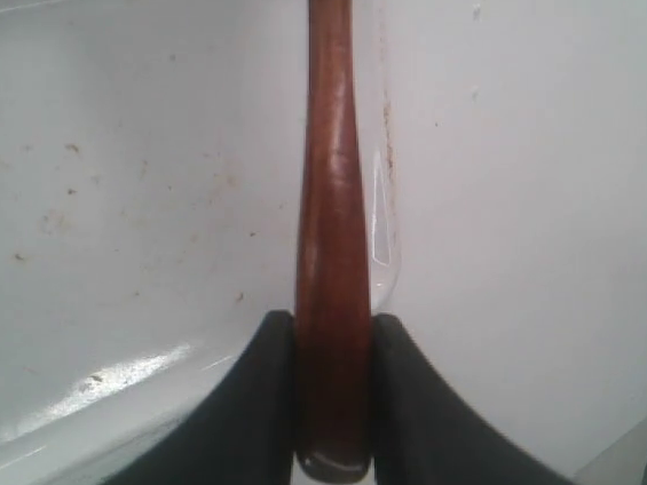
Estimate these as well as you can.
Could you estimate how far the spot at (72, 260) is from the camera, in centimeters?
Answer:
around 21.9 cm
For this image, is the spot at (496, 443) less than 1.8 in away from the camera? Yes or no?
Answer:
no
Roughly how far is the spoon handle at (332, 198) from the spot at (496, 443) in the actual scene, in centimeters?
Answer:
around 5.3 cm
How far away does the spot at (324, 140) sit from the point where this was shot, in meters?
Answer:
around 0.110 m
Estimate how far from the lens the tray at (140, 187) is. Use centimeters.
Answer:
around 22.3 cm
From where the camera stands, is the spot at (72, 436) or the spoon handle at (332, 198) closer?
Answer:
the spoon handle at (332, 198)
